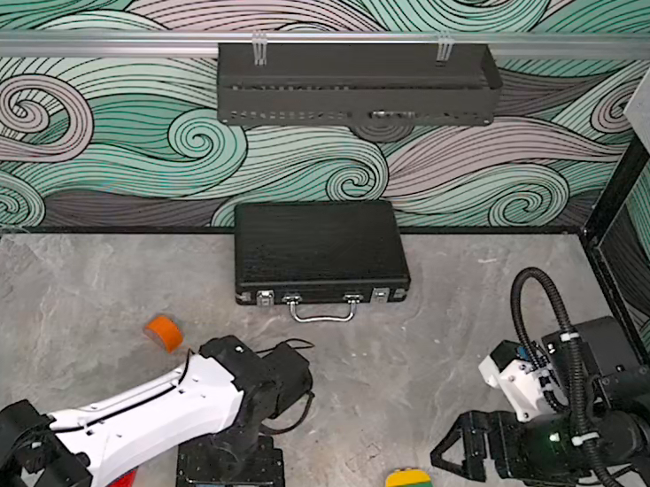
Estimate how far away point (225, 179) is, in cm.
119.9
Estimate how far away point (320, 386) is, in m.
1.02
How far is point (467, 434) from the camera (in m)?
0.63
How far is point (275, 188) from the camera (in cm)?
121.1
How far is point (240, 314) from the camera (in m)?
1.11
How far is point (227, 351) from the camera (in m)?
0.63
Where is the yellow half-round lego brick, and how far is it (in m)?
(401, 475), 0.888 m
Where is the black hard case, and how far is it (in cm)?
(321, 257), 122.7 cm
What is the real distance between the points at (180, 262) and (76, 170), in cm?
25.1
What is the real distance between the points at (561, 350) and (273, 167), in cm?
69.9
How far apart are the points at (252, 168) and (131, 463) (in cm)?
75.1
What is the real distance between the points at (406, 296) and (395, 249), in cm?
8.8
